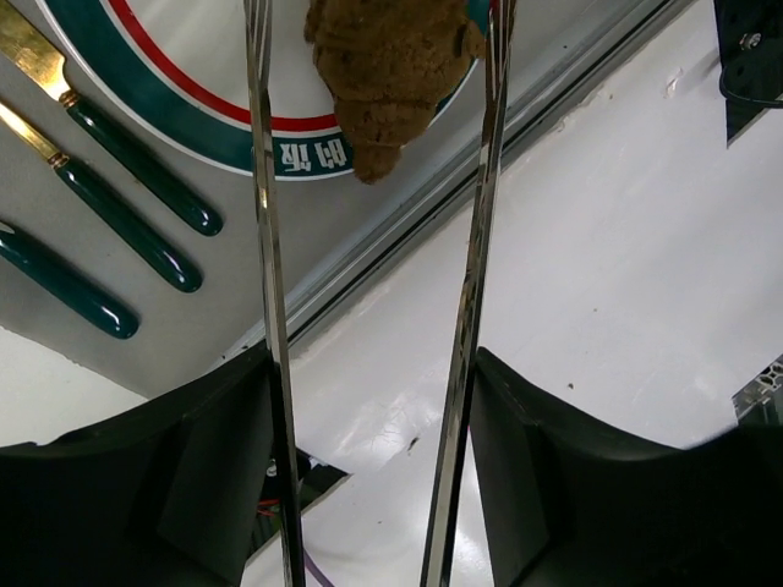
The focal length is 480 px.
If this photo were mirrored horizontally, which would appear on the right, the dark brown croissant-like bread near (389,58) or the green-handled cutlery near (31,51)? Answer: the green-handled cutlery
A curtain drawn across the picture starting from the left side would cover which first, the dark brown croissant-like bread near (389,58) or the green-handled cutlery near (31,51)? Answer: the green-handled cutlery
